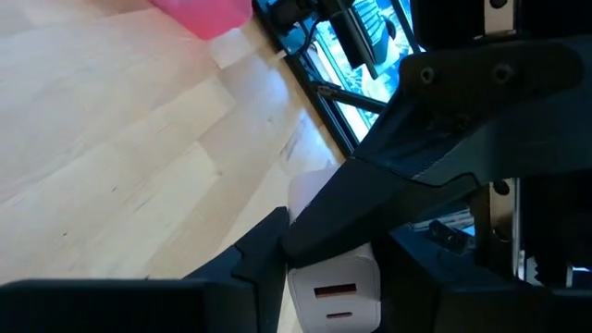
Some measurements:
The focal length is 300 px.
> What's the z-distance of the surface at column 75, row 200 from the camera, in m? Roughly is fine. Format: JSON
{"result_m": 0.21}
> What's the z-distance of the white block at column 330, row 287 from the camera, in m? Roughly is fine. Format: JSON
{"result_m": 0.08}
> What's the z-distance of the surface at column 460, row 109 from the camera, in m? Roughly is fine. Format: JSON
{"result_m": 0.09}
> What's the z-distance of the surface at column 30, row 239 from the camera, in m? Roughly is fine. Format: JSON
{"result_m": 0.19}
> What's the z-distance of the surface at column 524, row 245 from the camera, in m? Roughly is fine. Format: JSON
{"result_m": 0.11}
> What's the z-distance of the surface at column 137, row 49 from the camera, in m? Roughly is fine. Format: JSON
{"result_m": 0.30}
